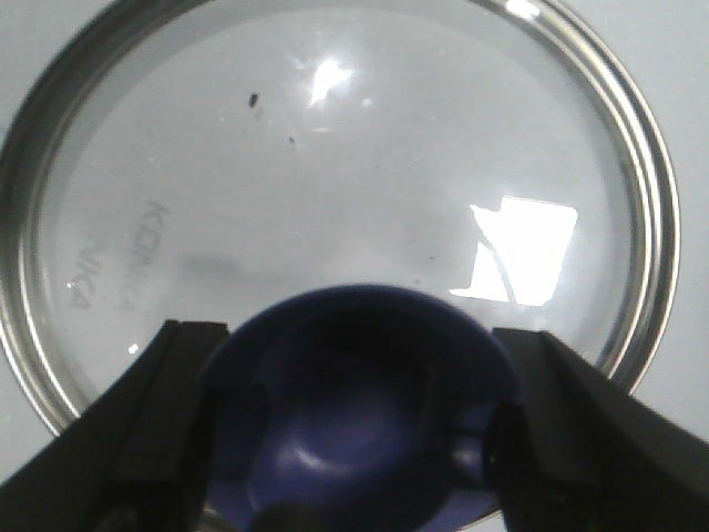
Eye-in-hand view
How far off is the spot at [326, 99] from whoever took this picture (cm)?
About 13.4 centimeters.
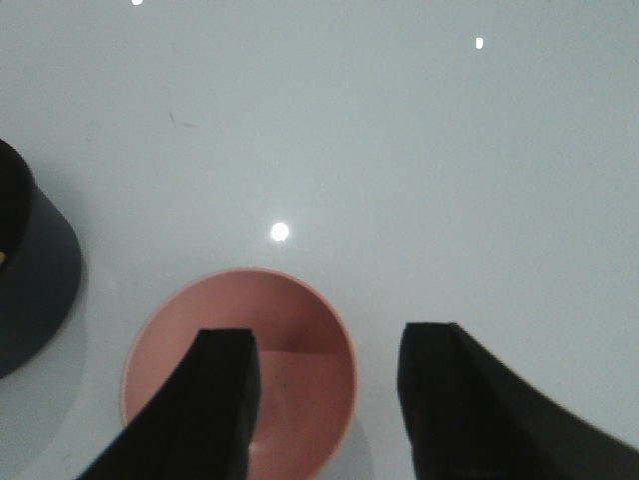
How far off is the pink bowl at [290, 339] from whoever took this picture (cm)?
About 33.4 centimeters.
